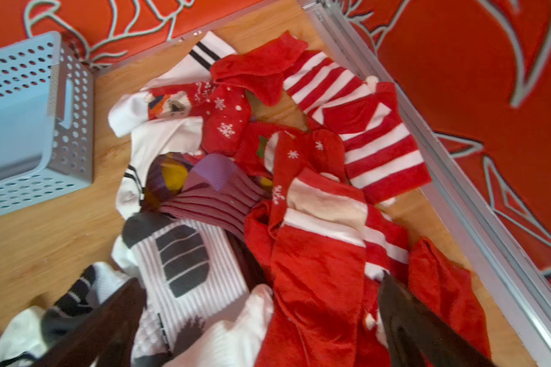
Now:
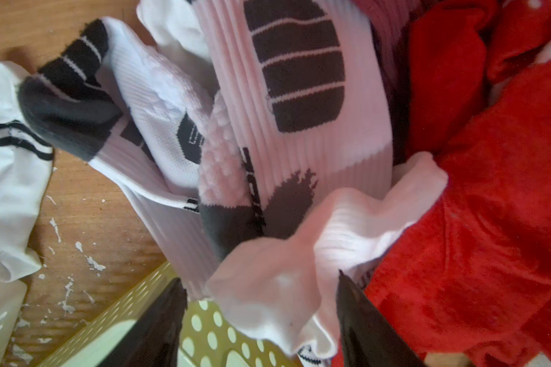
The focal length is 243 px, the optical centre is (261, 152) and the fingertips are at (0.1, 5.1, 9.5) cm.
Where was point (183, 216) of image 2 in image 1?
out of view
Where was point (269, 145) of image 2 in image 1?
[170, 307]
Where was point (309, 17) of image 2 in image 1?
[187, 235]
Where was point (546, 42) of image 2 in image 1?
[284, 216]
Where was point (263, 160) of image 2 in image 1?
[168, 317]
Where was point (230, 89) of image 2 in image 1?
[148, 283]
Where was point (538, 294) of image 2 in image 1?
[347, 357]
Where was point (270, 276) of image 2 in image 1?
out of view
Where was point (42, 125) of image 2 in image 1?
[51, 336]
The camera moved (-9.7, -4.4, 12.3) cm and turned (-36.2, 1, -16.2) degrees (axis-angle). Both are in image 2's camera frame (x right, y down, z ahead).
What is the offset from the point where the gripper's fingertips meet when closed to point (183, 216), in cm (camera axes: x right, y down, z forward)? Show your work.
Match in image 1: out of view, so can't triangulate
Depth ~ 17.5 cm
Right of the camera ~ -5.6 cm
Down from the camera ~ 4.3 cm
From the fingertips = (right, down, depth) - fingertips = (-5.6, 4.3, 17.5) - (0.1, 5.1, 9.5) = (-5.7, -0.8, 8.0) cm
Between the fingers? no
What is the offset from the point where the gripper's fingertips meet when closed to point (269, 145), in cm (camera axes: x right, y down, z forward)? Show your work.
Match in image 1: (170, 307)
Lens distortion: small
Corrected for the turn = (170, 307) rotated by (36.2, -1, 16.2) degrees = (163, 112)
Parallax in x = 163 - 269 = -106 px
Pixels from centre = 163 - 261 = -98 px
Depth = (focal length * move right - pixels from centre * move ahead) / parallax = (243 * (-9.7) - (-98) * 12.3) / (-106) = (-2357.1 - (-1205.4)) / (-106) = -1151.7 / (-106) = 10.9 cm
Right of the camera = (x - centre x) * depth / focal length = (269 - 261) * 10.9 / 243 = 0.4 cm
Down from the camera = (y - centre y) * depth / focal length = (145 - 152) * 10.9 / 243 = -0.3 cm
From the fingertips = (right, down, depth) - fingertips = (0.4, -0.3, 10.9) - (0.1, 5.1, 9.5) = (0.3, -5.4, 1.4) cm
Between the fingers? no
